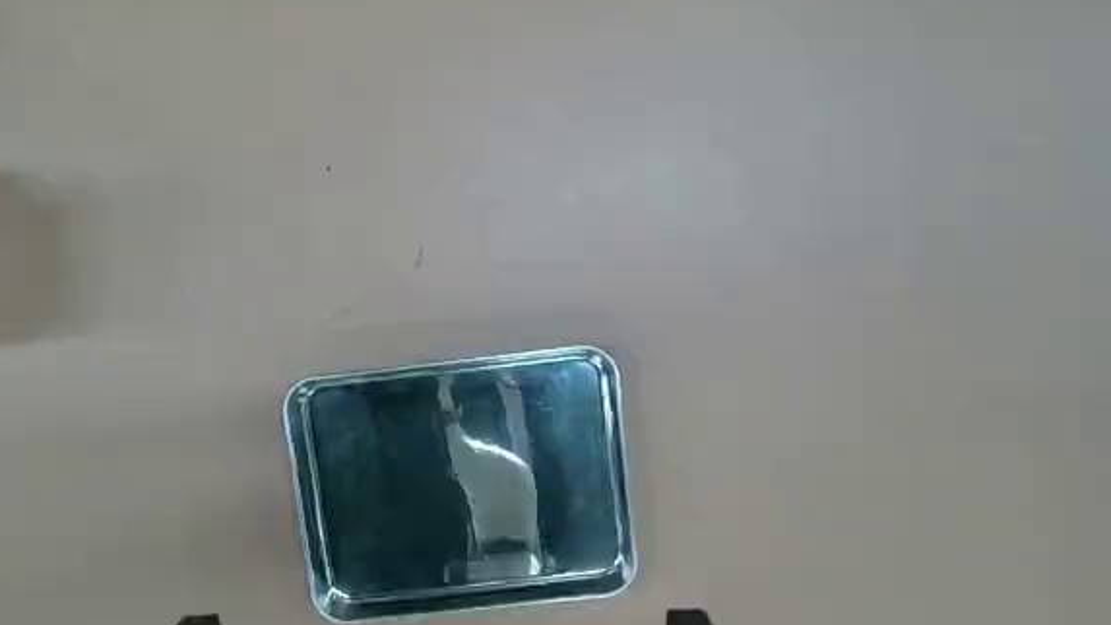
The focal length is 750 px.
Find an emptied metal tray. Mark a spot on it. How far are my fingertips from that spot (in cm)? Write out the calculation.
Where the fingertips would meet: at (451, 616), depth ≈ 15.6 cm
Emptied metal tray: at (462, 484), depth ≈ 60.6 cm
Ahead = object depth − fingertip depth = 60.6 − 15.6 = 45.0 cm
Right of the fingertips ≈ -1.6 cm
Down from the fingertips ≈ 5.1 cm
Distance = √(ahead² + right² + down²) = √(45.0² + (-1.6)² + 5.1²) = 45.3 cm
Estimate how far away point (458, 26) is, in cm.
57.6
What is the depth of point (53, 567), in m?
0.626
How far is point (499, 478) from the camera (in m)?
0.606
